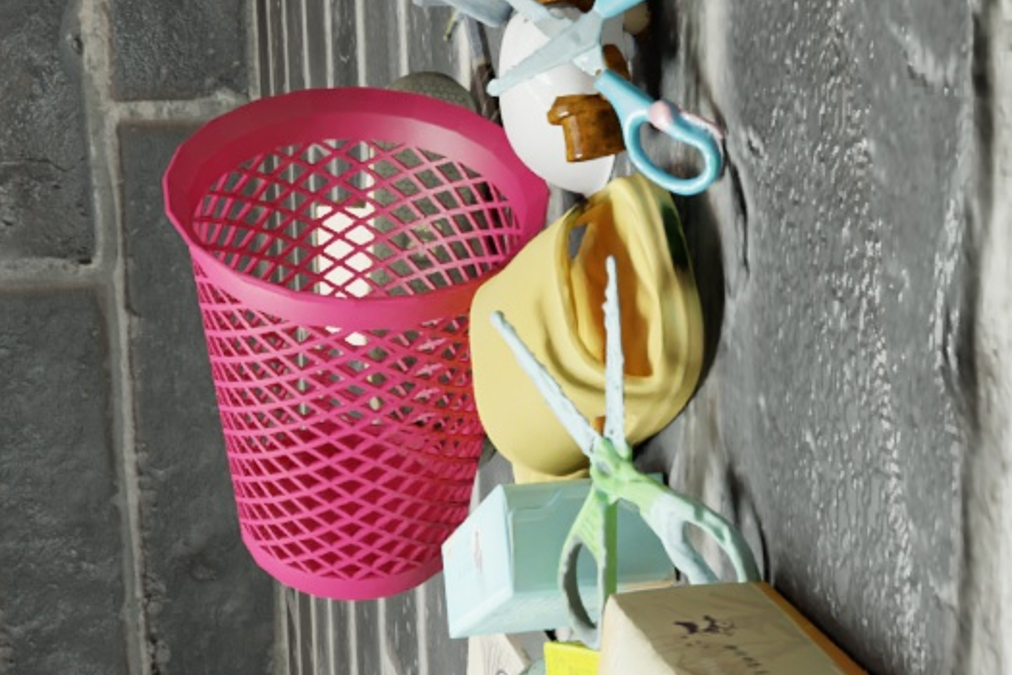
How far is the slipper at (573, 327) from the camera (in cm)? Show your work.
Edges: (581, 204), (581, 472)
Physical size parallel to the image plane ≈ 12.0 cm
Apparent size = 472 - 204 = 268 px
Focal length ≈ 1770 px
Distance from the camera = focal length × physical size / apparent size = 1770 × 12.0 / 268 = 79.3 cm
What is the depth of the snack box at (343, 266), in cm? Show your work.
Edges: (342, 207), (350, 345)
Physical size parallel to the image plane ≈ 9.3 cm
Apparent size = √((350 - 342)² + (345 - 207)²) = 138 px
Distance from the camera = focal length × physical size / apparent size = 1770 × 9.3 / 138 = 119.3 cm
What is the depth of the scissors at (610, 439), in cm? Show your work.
Edges: (612, 259), (736, 581)
Physical size parallel to the image plane ≈ 13.4 cm
Apparent size = √((736 - 612)² + (581 - 259)²) = 345 px
Distance from the camera = focal length × physical size / apparent size = 1770 × 13.4 / 345 = 68.7 cm
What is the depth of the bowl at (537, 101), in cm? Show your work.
Edges: (520, 16), (570, 192)
Physical size parallel to the image plane ≈ 8.7 cm
Apparent size = √((570 - 520)² + (192 - 16)²) = 183 px
Distance from the camera = focal length × physical size / apparent size = 1770 × 8.7 / 183 = 84.1 cm
